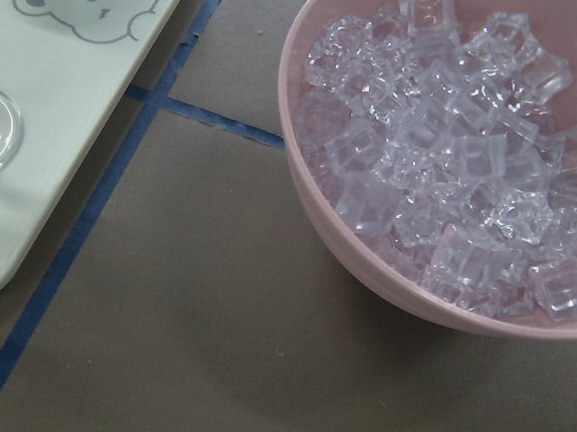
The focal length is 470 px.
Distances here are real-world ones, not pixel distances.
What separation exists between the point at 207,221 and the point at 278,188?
0.047m

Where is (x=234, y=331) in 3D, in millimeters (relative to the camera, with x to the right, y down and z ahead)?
(-28, 60, 245)

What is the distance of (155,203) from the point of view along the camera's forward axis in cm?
26.9

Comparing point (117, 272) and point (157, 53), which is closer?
point (117, 272)

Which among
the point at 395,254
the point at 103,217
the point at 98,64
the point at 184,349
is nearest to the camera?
the point at 395,254

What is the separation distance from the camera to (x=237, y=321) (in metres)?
0.247

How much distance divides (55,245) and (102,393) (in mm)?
81

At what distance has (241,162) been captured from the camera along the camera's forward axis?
0.286 meters

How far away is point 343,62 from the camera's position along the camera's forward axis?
238mm

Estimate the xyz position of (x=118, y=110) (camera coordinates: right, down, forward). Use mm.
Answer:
(-105, -65, 290)

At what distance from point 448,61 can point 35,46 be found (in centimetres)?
25.4

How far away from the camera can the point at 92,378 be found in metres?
0.229

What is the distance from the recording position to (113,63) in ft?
0.987

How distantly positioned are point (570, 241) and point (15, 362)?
0.898 feet

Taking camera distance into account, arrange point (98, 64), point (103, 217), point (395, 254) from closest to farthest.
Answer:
1. point (395, 254)
2. point (103, 217)
3. point (98, 64)

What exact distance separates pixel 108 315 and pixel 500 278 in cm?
19.3

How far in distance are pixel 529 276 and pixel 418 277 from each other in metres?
0.052

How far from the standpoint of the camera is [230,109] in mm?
301

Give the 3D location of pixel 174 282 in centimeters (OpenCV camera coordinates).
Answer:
(-6.1, 3.6, 25.2)

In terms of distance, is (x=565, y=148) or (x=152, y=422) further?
(x=565, y=148)

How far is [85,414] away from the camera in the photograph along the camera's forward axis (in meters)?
0.222

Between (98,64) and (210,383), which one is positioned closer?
(210,383)

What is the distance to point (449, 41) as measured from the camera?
24.8cm
